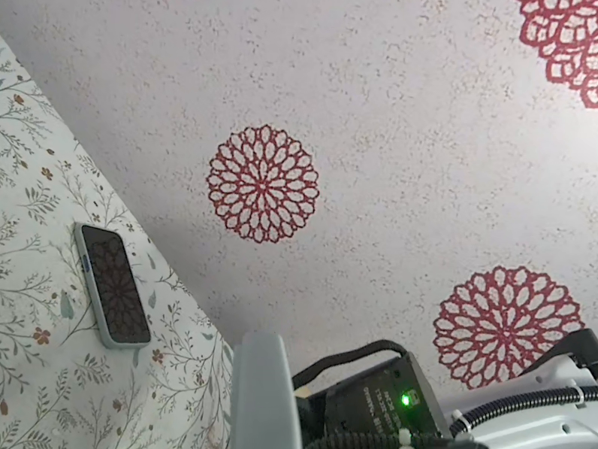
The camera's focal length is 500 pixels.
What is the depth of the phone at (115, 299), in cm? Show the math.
True size ≈ 14.3 cm
Opposite edges: (96, 226), (129, 347)
Size in pixels = sqrt((129 - 96)^2 + (347 - 226)^2) = 125 px
Depth = focal length * true size / size in pixels = 500 * 14.3 / 125 = 57.2 cm
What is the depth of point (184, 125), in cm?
74.6
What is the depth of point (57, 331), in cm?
49.7
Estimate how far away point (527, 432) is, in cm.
35.8
